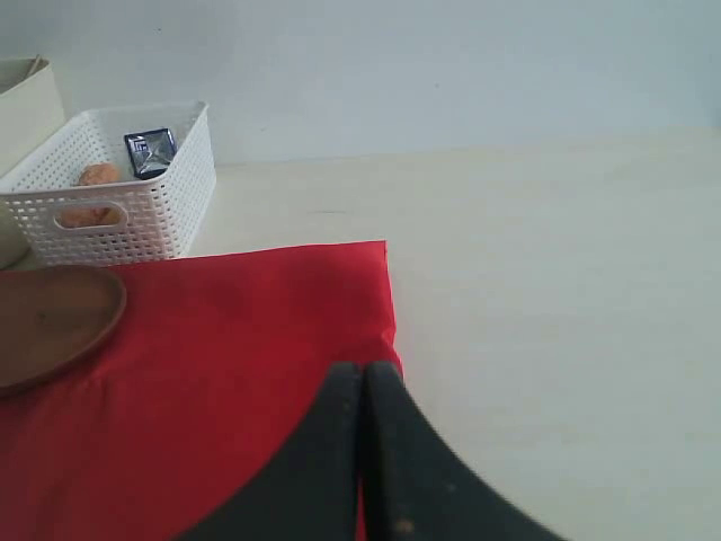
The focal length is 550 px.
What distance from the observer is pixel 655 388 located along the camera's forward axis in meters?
0.347

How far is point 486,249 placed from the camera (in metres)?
0.492

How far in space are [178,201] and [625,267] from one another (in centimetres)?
38.5

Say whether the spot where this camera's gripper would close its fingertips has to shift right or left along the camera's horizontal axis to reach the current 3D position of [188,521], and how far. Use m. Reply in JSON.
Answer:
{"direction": "left", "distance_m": 0.087}

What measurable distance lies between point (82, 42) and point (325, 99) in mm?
272

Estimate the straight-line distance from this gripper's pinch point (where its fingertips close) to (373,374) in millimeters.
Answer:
15

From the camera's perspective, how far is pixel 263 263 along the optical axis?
0.467m

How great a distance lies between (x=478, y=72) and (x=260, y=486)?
0.628m

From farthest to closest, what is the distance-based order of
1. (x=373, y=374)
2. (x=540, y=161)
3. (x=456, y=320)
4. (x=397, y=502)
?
(x=540, y=161) > (x=456, y=320) > (x=373, y=374) > (x=397, y=502)

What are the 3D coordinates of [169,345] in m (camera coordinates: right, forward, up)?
(-0.134, 0.397, -0.070)

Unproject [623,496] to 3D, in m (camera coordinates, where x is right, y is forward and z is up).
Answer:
(0.137, 0.290, -0.129)

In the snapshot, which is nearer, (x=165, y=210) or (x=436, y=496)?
(x=436, y=496)

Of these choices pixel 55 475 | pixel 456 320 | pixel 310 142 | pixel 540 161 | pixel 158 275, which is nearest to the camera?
pixel 55 475

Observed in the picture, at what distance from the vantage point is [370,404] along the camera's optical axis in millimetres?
96

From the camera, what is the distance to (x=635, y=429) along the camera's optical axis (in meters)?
0.323

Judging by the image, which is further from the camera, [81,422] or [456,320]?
[456,320]

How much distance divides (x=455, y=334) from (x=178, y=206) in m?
0.270

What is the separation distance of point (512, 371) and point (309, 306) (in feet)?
0.504

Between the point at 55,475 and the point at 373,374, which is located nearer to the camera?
the point at 373,374

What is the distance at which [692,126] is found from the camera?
26.58 inches

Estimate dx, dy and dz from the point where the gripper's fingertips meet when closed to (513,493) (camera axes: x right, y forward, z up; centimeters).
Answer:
(8.0, 17.5, -9.6)

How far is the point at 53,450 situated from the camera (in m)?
0.329

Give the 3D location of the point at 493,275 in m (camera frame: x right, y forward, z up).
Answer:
(0.112, 0.459, -0.023)

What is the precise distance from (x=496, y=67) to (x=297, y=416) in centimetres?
46.8

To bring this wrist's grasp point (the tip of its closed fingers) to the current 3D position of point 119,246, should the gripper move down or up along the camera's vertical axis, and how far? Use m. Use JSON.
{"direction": "up", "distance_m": 0.035}

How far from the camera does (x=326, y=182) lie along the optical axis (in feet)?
2.077

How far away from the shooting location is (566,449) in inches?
12.41
